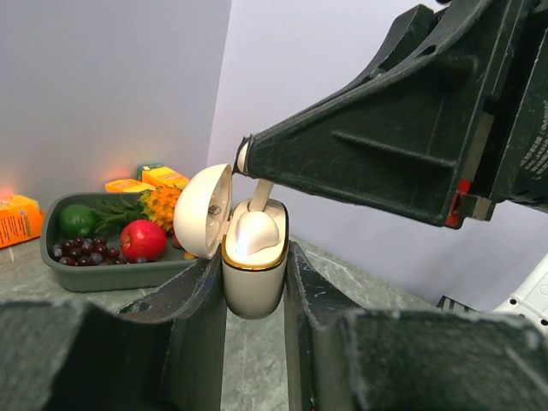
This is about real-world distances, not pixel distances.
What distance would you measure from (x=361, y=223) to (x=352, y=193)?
69.2 centimetres

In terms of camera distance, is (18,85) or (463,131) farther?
(18,85)

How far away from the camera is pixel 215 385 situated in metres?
0.10

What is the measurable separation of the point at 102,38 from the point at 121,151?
0.792ft

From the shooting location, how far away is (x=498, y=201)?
0.13 m

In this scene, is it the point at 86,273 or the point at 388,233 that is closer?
the point at 86,273

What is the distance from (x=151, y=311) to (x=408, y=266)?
77.7 centimetres

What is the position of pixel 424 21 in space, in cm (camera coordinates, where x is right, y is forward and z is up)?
(7.2, 15.7, 8.8)

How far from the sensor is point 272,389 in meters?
0.45

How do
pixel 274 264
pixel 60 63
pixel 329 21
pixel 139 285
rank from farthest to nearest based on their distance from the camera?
1. pixel 329 21
2. pixel 60 63
3. pixel 139 285
4. pixel 274 264

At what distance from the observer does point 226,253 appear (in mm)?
111

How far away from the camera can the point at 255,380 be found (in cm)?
45.9

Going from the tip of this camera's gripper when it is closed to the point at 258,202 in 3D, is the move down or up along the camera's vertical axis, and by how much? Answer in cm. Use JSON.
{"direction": "up", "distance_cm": 2.0}

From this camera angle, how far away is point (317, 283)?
95 mm

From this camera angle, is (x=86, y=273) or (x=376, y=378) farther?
(x=86, y=273)

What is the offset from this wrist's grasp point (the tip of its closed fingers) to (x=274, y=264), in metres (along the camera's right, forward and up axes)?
(0.006, -0.041, -0.001)

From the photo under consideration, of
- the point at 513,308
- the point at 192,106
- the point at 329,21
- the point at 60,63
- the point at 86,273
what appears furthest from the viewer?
the point at 192,106

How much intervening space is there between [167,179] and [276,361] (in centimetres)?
50.7

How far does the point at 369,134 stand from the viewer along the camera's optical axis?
12.3 centimetres

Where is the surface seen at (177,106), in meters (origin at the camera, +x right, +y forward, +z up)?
(-0.238, 0.836, 0.253)

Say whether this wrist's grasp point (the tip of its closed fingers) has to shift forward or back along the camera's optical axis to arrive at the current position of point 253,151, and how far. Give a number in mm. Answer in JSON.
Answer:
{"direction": "back", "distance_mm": 30}

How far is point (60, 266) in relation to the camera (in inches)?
18.94

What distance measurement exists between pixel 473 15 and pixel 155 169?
820 mm

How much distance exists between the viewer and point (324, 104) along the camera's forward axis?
12.3 centimetres

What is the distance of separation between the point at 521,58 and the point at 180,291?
14.4cm

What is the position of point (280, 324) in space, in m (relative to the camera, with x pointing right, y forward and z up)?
(0.013, 0.564, -0.196)

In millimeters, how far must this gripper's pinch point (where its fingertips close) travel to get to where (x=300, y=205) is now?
726
